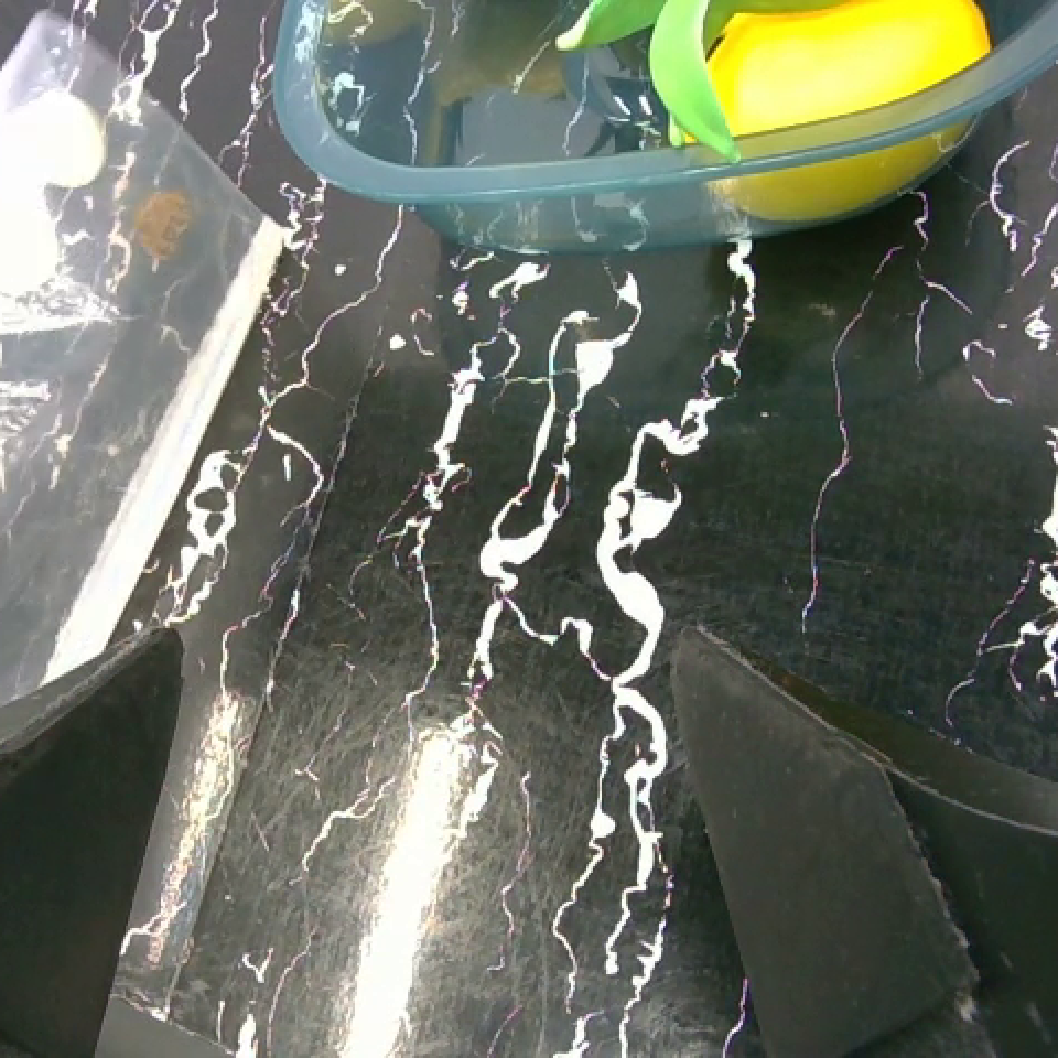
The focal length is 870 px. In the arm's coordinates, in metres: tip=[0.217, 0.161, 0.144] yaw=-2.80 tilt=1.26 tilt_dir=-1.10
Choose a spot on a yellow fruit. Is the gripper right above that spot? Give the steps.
Yellow fruit: pixel (785, 71)
Going straight down, the gripper lands at: (593, 744)
Error right in the image ≈ 0.081 m
Error up in the image ≈ 0.163 m
Image right, in the arm's axes = (cos(yaw), sin(yaw)) = (cos(-2.80), sin(-2.80)) = (-0.942, -0.335)
Image up, in the arm's axes = (-sin(yaw), cos(yaw)) = (0.335, -0.942)
Move = error right × image right + error up × image up = 0.081 × (-0.942, -0.335) + 0.163 × (0.335, -0.942) = (-0.022, -0.181) m
Target = tip + move = (0.217, 0.161) + (-0.022, -0.181) = (0.195, -0.020) m
Length of the move = √((-0.022)² + (-0.181)²) = 0.182 m
Lined up (within 0.02 m)? 0.182 ≥ 0.02, so no
